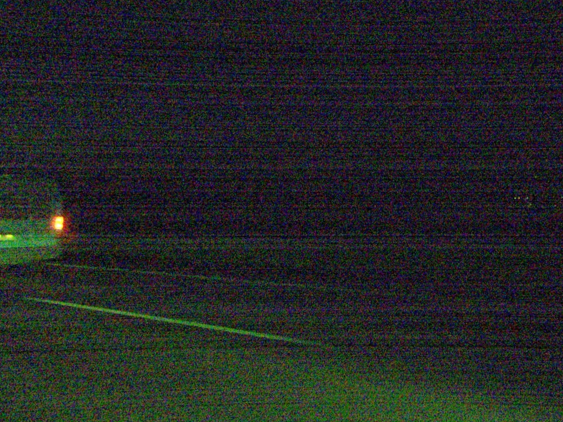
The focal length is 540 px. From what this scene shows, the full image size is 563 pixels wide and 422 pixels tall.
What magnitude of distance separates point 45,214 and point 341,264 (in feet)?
24.7

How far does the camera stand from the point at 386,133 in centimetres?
4106

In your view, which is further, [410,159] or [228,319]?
[410,159]

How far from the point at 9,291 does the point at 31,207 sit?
3.03m

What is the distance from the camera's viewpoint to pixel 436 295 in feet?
32.3

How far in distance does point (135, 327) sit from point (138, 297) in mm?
2891

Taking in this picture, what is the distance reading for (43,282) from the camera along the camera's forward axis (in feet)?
42.9

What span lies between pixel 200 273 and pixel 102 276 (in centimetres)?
226

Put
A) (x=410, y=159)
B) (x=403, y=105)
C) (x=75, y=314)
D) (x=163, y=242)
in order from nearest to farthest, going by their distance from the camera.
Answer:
(x=75, y=314) → (x=163, y=242) → (x=410, y=159) → (x=403, y=105)

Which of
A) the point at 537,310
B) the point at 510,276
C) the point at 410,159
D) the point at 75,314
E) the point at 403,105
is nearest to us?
the point at 537,310

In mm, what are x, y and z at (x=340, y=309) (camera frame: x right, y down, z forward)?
(961, 1510, 8537)

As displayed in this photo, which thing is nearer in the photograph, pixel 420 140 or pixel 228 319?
pixel 228 319

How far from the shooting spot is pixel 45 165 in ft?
50.0

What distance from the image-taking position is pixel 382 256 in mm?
14159

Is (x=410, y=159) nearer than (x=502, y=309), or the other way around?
(x=502, y=309)

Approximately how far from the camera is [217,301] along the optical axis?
31.8ft

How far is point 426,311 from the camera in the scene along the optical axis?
27.0 ft

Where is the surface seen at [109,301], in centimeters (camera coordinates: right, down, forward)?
(-284, 149, 986)

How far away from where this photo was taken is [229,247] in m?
18.3

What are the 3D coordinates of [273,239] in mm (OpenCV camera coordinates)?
(-179, 856, 17276)

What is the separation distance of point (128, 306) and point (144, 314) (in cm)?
97

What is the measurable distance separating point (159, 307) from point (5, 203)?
662 cm

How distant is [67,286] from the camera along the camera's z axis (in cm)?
1224
